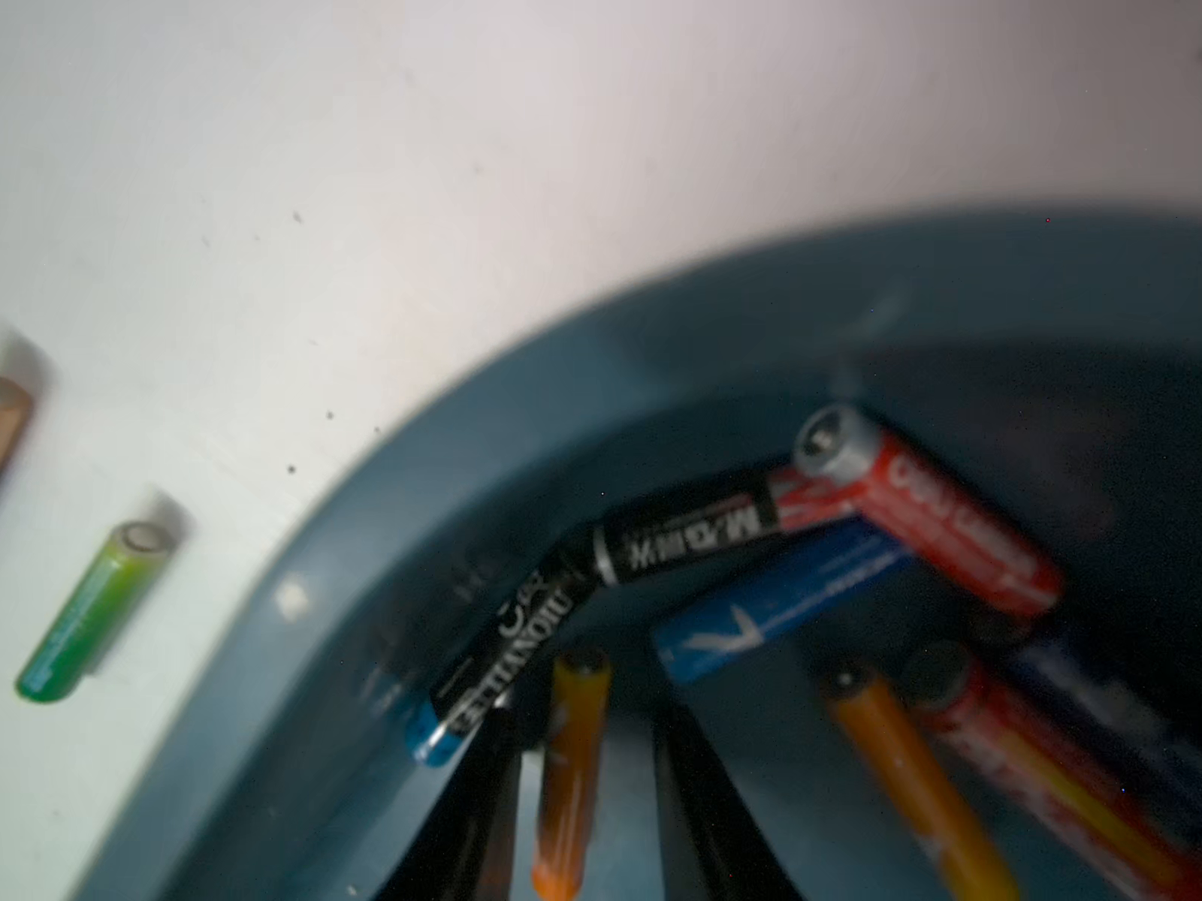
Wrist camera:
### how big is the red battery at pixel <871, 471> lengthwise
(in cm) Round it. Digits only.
4

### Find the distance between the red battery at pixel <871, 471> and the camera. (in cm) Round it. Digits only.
7

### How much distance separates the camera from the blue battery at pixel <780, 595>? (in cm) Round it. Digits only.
8

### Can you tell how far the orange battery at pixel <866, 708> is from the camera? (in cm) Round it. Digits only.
8

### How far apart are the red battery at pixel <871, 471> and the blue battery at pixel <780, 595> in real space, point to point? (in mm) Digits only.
24

